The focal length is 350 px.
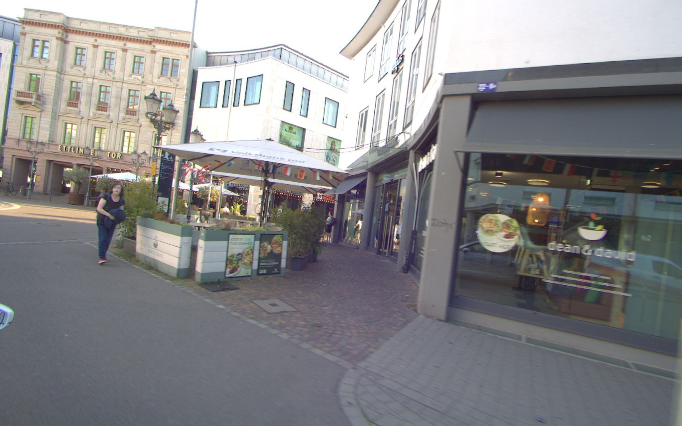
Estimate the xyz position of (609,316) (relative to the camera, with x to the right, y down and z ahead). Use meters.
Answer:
(6.96, 2.37, 9.16)

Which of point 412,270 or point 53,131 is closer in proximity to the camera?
point 412,270

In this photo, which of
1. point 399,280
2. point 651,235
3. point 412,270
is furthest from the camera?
point 651,235

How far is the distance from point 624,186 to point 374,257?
28.5ft

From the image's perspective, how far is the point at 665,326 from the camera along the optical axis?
8957mm

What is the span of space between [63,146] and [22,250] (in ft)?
113

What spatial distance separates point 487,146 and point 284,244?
186 inches

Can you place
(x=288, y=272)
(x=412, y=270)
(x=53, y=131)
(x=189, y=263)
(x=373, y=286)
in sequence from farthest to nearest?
(x=53, y=131) → (x=412, y=270) → (x=288, y=272) → (x=373, y=286) → (x=189, y=263)

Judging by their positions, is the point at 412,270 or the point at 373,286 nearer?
the point at 373,286

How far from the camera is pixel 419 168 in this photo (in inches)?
424

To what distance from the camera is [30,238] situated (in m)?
9.07

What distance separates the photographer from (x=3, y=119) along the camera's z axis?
34459 mm

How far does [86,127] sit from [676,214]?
47.0 metres

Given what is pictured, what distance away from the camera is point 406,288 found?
27.1 ft

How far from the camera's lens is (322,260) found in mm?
11413

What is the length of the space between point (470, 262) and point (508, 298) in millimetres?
2598

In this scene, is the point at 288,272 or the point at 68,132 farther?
the point at 68,132

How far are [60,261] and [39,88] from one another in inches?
1524

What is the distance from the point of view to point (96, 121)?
1377 inches

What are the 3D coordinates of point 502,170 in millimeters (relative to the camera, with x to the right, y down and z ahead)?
(3266, -1025, 7142)

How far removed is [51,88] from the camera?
113 ft

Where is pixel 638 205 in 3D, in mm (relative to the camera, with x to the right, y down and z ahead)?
(16223, -919, 19183)

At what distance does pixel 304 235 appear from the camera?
9.12 metres
